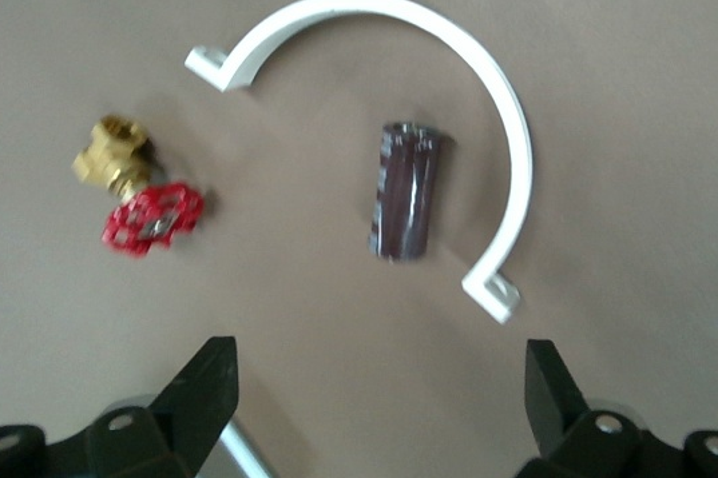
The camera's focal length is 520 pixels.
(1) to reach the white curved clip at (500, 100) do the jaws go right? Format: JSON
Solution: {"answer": true}
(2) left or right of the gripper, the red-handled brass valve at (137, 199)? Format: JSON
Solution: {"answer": "left"}
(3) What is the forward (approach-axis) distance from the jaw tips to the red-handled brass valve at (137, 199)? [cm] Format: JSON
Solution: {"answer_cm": 9.5}
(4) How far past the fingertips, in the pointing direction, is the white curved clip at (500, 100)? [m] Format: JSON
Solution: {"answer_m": 0.063}
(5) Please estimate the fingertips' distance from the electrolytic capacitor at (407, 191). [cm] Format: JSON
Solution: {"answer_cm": 9.1}
